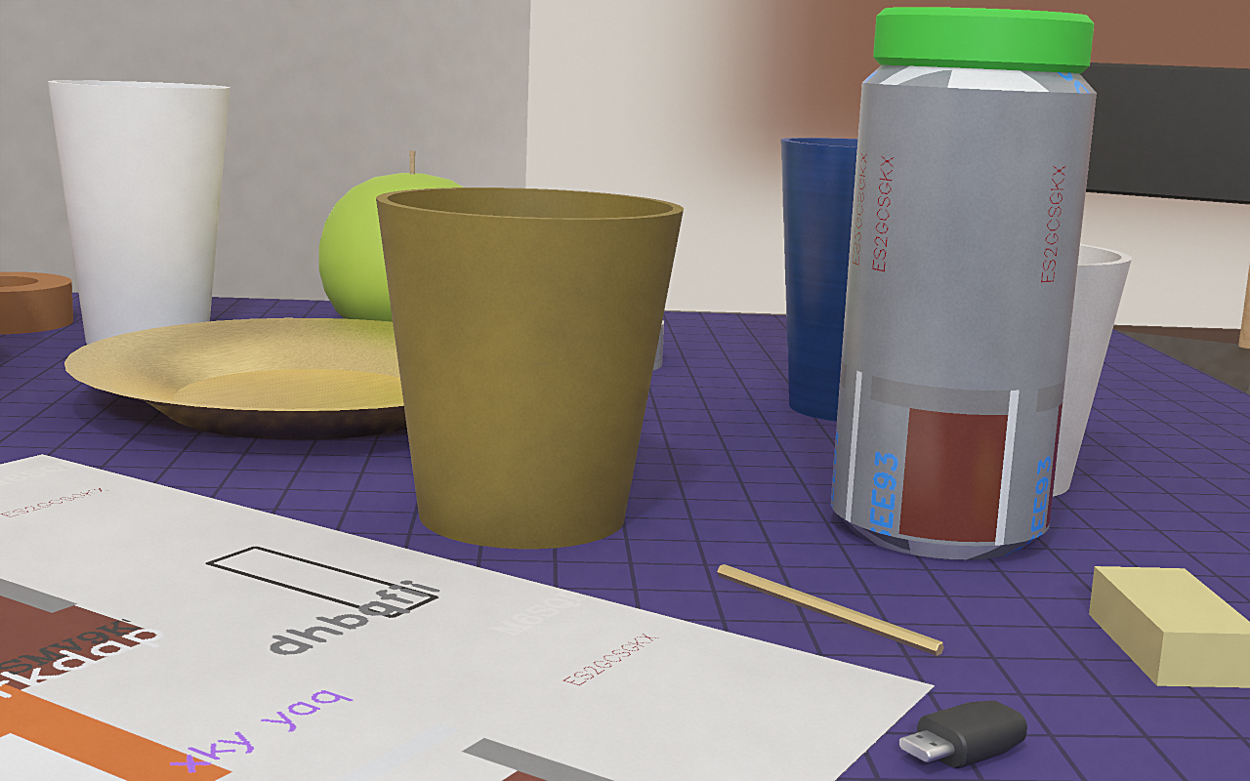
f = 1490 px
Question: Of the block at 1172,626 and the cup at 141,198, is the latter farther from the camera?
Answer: yes

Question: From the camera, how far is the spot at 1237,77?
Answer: 209.3 centimetres

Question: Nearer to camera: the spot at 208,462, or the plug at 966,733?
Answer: the plug at 966,733

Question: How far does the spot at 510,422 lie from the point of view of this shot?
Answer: 39.3 centimetres

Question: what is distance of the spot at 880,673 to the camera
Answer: 33.2 centimetres

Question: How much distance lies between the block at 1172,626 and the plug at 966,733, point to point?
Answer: 7.4 centimetres

